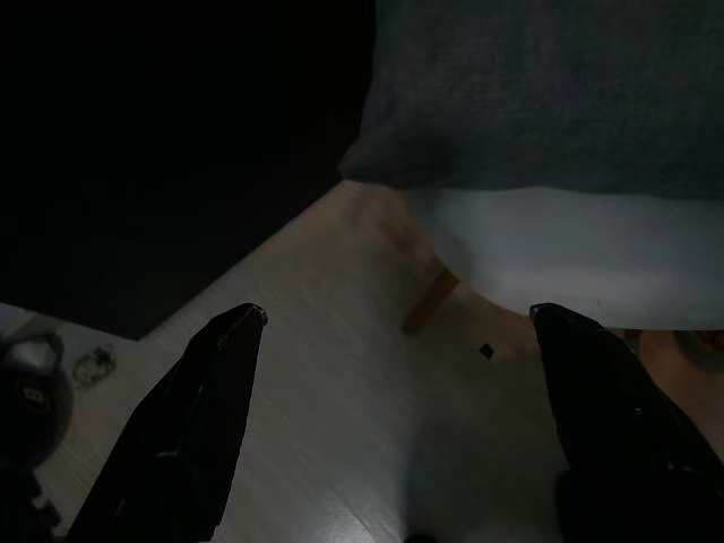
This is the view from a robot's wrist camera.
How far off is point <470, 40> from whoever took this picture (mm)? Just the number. 238
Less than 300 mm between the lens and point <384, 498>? No
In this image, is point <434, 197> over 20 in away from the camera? No
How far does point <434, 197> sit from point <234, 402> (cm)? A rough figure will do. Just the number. 27
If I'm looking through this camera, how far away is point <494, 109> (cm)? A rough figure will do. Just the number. 24
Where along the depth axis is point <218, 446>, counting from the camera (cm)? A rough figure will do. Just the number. 8
